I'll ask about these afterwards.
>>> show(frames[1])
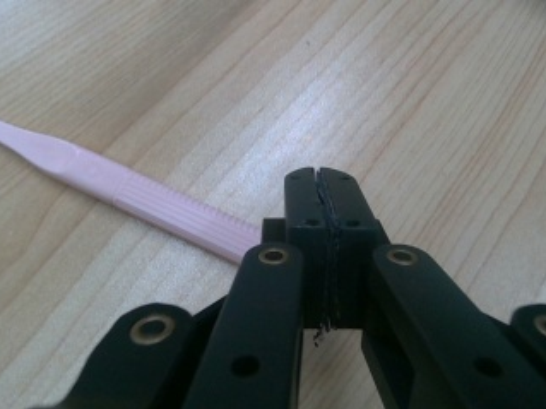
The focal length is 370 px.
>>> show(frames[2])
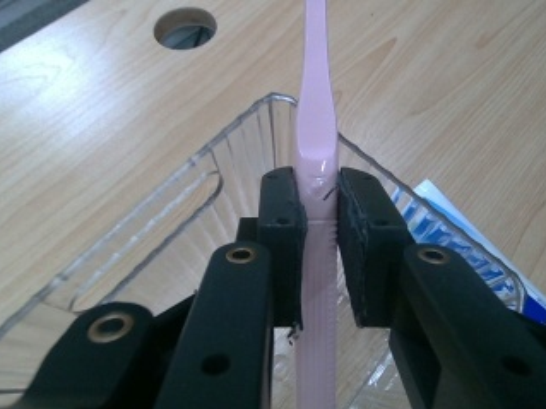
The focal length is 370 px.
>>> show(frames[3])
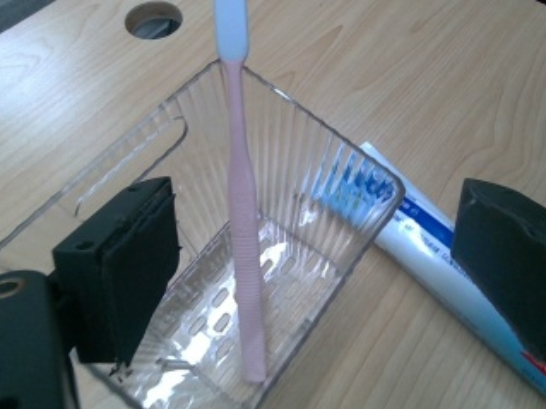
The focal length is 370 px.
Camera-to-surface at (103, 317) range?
2.9 inches
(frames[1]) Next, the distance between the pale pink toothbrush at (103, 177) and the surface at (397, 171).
3.9 inches
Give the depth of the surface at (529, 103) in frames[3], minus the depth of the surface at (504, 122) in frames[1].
6.0 inches
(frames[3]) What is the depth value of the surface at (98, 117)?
11.0 inches
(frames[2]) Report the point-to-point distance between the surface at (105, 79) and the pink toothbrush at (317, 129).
8.8 inches
